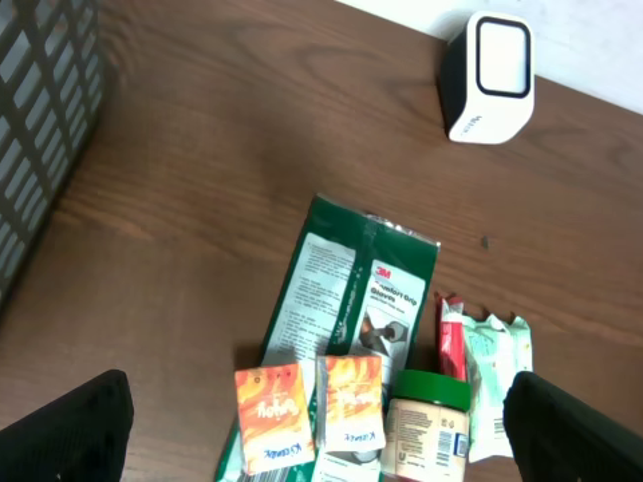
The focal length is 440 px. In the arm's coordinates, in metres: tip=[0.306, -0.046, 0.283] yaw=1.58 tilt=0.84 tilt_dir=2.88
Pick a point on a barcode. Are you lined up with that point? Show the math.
Barcode: pixel (444, 442)
Spot straight below the gripper: (209, 396)
Offset right in the picture ≈ 0.174 m
Offset up in the picture ≈ -0.032 m
Picture right, in the arm's axes = (cos(yaw), sin(yaw)) = (cos(1.58), sin(1.58)) = (-0.009, 1.000)
Picture up, in the arm's axes = (-sin(yaw), cos(yaw)) = (-1.000, -0.009)
Move = offset right × picture right + offset up × picture up = 0.174 × (-0.009, 1.000) + (-0.032) × (-1.000, -0.009) = (0.030, 0.174) m
Target = tip + move = (0.306, -0.046) + (0.030, 0.174) = (0.336, 0.128) m
Length of the move = √(0.030² + 0.174²) = 0.177 m
Lined up (within 0.02 m)? 0.177 ≥ 0.02, so no
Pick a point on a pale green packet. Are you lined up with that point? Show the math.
Pale green packet: pixel (497, 342)
Spot straight below the gripper: (209, 396)
Offset right in the picture ≈ 0.264 m
Offset up in the picture ≈ 0.053 m
Picture right, in the arm's axes = (cos(yaw), sin(yaw)) = (cos(1.58), sin(1.58)) = (-0.009, 1.000)
Picture up, in the arm's axes = (-sin(yaw), cos(yaw)) = (-1.000, -0.009)
Move = offset right × picture right + offset up × picture up = 0.264 × (-0.009, 1.000) + 0.053 × (-1.000, -0.009) = (-0.055, 0.264) m
Target = tip + move = (0.306, -0.046) + (-0.055, 0.264) = (0.251, 0.218) m
Length of the move = √((-0.055)² + 0.264²) = 0.270 m
Lined up (within 0.02 m)? 0.270 ≥ 0.02, so no
